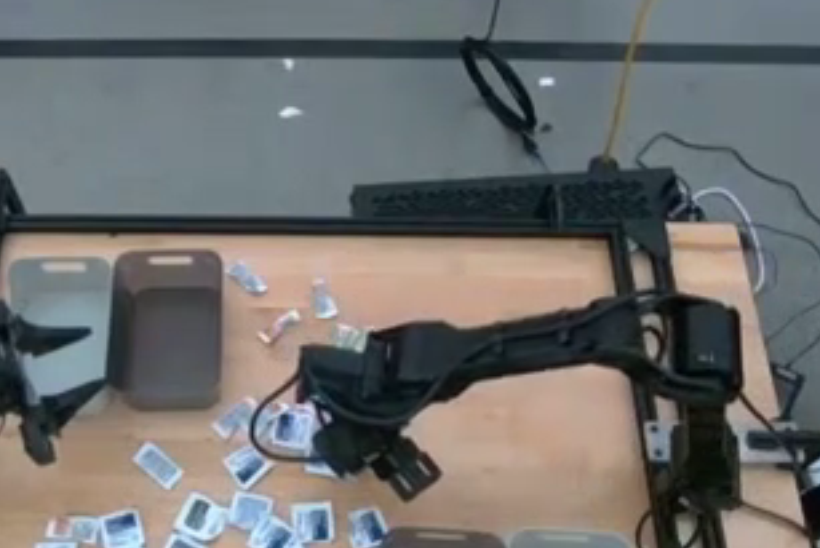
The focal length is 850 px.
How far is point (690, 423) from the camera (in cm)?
81.5
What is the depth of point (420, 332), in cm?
80.6
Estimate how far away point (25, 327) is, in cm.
90.2
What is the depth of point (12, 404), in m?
0.885
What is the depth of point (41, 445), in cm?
84.6
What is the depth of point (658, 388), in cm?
71.1
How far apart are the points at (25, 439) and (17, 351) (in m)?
0.114
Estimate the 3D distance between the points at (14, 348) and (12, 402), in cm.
6.6
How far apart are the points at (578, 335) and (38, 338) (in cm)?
54.8
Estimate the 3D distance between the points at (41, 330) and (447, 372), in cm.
43.5
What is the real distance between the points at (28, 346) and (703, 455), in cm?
72.7
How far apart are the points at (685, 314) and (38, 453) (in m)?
0.614
